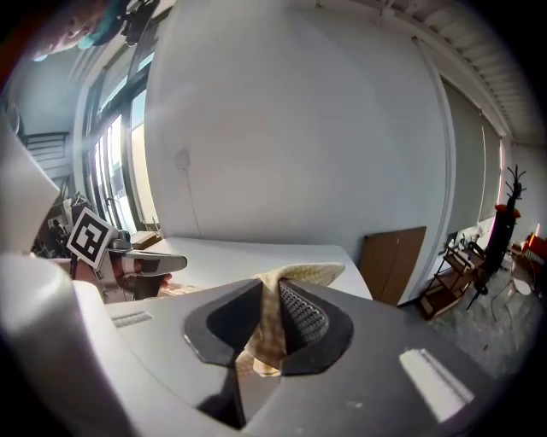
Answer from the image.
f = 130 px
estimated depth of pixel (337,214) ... 66.6cm
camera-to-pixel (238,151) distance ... 63.1cm
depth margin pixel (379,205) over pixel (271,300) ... 52.2cm
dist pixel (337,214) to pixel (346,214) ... 5.7cm
